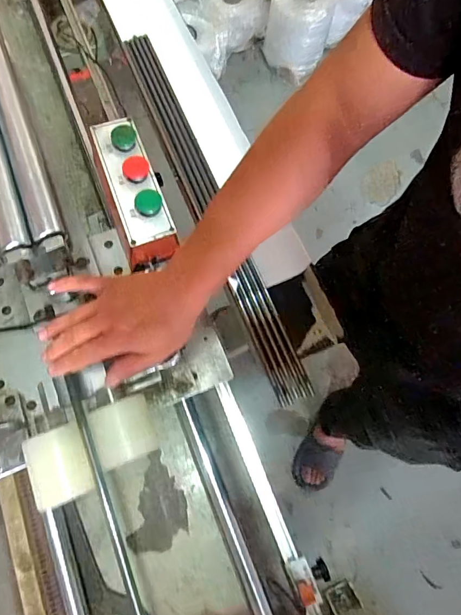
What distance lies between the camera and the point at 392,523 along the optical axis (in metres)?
1.405

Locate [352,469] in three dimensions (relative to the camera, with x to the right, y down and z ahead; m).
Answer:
(0.382, 0.505, 1.477)

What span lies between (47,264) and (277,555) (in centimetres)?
54.9

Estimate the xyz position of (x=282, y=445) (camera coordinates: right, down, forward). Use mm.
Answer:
(148, 401, 1354)

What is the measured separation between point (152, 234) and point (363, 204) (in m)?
1.243

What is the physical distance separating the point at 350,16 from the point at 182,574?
5.966 ft

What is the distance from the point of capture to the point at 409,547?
1.378 m

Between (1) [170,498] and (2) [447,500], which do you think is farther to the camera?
(2) [447,500]

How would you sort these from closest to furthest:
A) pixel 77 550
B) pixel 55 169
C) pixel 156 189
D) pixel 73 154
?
pixel 156 189 < pixel 77 550 < pixel 55 169 < pixel 73 154

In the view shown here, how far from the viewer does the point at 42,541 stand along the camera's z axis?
66.8 centimetres

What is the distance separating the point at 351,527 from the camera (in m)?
1.398

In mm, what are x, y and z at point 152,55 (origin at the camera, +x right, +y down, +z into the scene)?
(-160, -519, 835)

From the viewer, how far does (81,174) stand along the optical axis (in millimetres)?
815

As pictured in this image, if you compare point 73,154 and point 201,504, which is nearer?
point 201,504

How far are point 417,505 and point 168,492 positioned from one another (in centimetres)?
101.7

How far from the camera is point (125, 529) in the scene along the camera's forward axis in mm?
674

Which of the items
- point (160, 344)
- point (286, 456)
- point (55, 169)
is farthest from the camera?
point (286, 456)

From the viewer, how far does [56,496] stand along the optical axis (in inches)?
17.62

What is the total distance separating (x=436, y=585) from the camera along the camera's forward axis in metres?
1.329

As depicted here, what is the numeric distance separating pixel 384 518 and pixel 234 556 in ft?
2.888

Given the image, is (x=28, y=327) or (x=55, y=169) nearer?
(x=28, y=327)

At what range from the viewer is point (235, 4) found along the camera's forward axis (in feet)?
5.148

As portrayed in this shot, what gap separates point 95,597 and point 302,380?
1.395 feet
